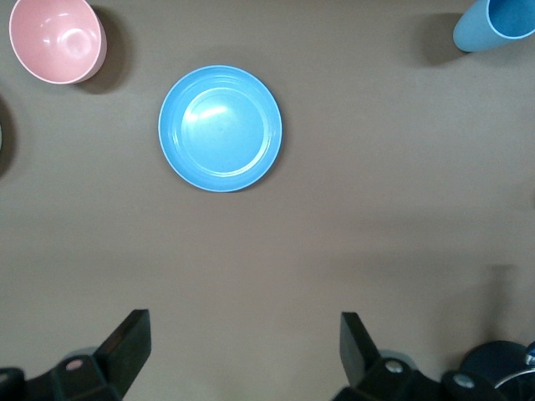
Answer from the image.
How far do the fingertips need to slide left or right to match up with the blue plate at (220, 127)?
The lateral move that lines the hand up with the blue plate at (220, 127) is 66 millimeters to the left.

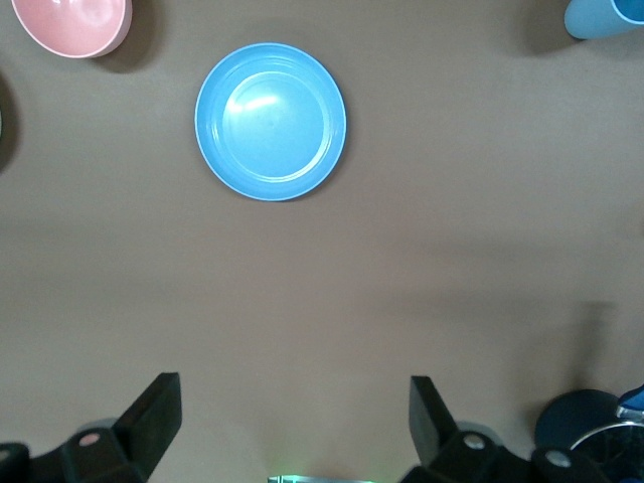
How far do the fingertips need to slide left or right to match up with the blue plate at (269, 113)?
The lateral move that lines the hand up with the blue plate at (269, 113) is 59 millimeters to the left.

